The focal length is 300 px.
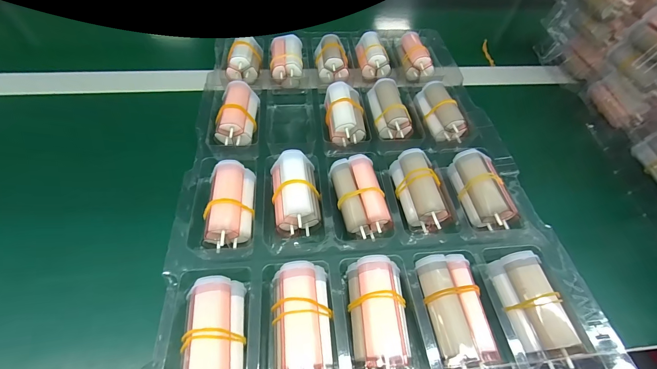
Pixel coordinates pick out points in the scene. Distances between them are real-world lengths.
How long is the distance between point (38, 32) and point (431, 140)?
1634 millimetres

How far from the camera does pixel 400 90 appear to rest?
0.329 metres

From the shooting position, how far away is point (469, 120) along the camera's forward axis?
301mm

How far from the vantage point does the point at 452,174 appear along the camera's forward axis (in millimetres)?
270

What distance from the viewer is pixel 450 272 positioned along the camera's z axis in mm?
199

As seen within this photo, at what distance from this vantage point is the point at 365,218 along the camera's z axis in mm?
223

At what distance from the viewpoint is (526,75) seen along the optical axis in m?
0.409

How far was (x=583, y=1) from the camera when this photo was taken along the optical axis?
0.351 metres

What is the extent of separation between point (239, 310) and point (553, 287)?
21.3 cm

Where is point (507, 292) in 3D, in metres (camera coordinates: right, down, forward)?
(0.123, 0.074, 0.205)

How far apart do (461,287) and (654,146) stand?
262mm

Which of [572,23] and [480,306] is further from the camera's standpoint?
[572,23]

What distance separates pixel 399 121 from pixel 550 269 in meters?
0.170

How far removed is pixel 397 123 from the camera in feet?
0.957

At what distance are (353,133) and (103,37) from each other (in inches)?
64.24

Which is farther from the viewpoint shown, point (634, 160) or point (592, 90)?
point (592, 90)

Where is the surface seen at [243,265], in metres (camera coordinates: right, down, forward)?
(-0.063, 0.060, 0.222)

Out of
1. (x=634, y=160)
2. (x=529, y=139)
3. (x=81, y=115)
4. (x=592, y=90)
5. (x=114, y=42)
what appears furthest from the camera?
(x=114, y=42)

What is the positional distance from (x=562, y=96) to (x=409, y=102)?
20.7cm

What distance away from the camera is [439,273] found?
19.9 cm

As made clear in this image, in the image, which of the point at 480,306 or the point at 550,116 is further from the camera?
the point at 550,116

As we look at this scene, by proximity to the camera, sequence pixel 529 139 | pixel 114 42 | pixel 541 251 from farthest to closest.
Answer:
pixel 114 42 → pixel 529 139 → pixel 541 251

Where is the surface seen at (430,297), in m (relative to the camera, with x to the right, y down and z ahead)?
(0.066, 0.073, 0.195)
